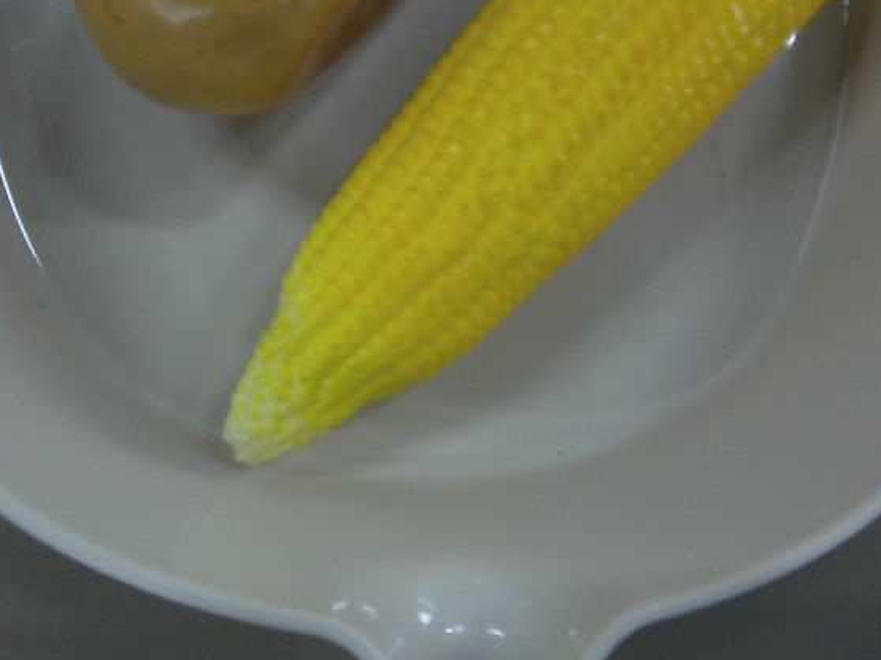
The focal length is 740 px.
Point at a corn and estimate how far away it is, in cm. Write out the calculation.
Position in the image: (570, 94)
Opposite edges: (411, 99), (570, 258)
Size in pixels = sqrt((570 - 411)^2 + (258 - 99)^2) = 225 px
Actual size ≈ 4.6 cm
Distance = focal length * actual size / size in pixels = 740 * 4.6 / 225 = 15.1 cm
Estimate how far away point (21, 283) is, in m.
0.164
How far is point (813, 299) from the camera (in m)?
0.183
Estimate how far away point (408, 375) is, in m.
0.159
